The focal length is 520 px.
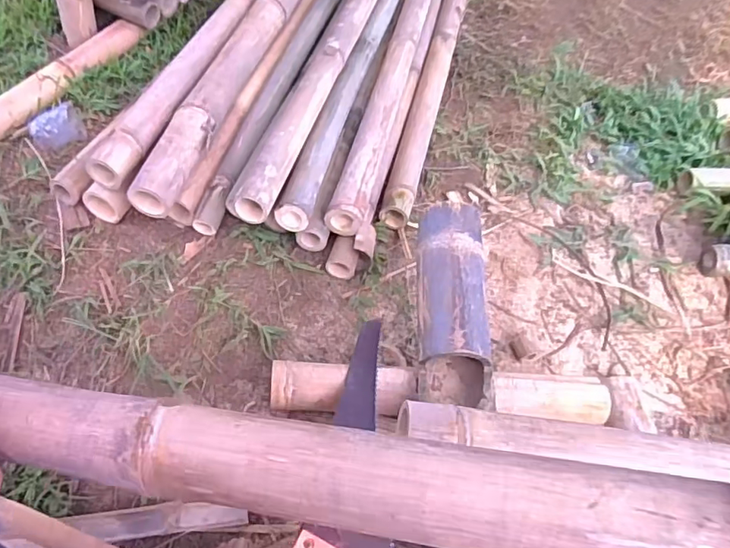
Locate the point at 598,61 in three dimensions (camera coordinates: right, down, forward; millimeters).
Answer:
(636, -593, 1606)

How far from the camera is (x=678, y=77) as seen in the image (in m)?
1.63

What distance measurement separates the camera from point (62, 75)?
106.4cm

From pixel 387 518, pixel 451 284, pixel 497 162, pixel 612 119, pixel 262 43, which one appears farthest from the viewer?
pixel 612 119

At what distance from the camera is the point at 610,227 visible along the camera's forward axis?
1.23 m

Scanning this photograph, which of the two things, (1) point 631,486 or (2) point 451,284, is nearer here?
(1) point 631,486

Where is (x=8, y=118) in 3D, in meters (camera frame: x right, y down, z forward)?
(-0.715, -0.311, 0.970)

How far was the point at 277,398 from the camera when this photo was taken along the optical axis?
734 mm

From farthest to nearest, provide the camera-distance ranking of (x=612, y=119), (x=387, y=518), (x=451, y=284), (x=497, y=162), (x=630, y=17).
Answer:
(x=630, y=17) > (x=612, y=119) > (x=497, y=162) > (x=451, y=284) > (x=387, y=518)

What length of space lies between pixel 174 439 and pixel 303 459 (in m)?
0.10

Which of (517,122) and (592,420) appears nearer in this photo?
(592,420)

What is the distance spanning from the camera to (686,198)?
1324 millimetres

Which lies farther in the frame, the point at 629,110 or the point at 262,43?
the point at 629,110

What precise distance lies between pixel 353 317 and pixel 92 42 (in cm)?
89.8

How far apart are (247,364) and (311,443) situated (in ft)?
1.49

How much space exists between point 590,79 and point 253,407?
4.233ft

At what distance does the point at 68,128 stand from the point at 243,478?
89.6cm

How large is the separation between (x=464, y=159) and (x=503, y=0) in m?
0.88

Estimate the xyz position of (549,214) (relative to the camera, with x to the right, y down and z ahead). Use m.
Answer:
(0.390, -0.127, 1.218)

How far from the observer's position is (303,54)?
46.48 inches

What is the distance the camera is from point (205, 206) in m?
0.90

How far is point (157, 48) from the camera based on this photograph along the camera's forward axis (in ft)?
4.06

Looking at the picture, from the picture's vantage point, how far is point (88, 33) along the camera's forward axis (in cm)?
117.4
